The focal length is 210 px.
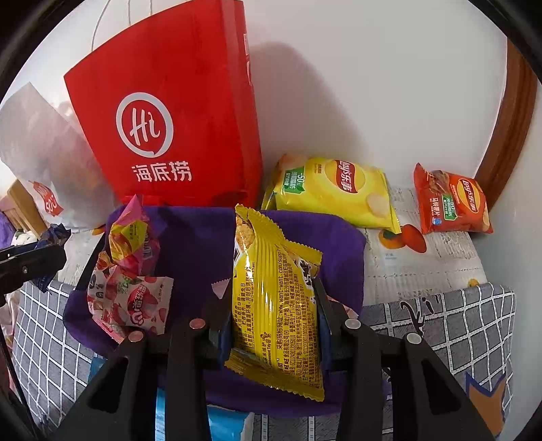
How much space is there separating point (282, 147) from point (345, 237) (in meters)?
0.177

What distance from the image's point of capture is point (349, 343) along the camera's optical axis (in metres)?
0.068

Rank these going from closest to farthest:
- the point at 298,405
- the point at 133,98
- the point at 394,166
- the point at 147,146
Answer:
the point at 298,405
the point at 133,98
the point at 147,146
the point at 394,166

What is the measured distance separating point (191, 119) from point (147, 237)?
0.127 meters

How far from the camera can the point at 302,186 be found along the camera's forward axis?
261mm

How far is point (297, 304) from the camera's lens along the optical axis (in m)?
0.086

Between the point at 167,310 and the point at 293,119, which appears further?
the point at 293,119

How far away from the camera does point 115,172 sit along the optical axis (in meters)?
0.236

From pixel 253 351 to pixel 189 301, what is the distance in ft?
0.509

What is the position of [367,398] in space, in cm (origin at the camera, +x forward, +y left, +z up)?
(3.8, -2.7, -5.0)

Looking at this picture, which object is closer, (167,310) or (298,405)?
(298,405)

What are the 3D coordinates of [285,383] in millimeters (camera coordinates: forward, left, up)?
(75, -6, -74)

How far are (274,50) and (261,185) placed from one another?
0.203 meters

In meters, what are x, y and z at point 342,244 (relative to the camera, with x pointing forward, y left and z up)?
(0.221, -0.079, -0.026)

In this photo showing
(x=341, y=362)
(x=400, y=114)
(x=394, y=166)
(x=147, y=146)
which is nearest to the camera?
(x=341, y=362)

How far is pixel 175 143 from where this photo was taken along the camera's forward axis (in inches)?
7.80

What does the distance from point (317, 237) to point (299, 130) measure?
0.167 meters

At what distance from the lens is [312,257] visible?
0.380 feet

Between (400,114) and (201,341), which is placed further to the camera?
(400,114)

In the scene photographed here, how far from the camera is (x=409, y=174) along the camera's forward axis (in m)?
0.319

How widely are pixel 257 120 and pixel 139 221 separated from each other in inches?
8.58

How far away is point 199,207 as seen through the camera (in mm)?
259

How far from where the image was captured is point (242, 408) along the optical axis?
10.8cm
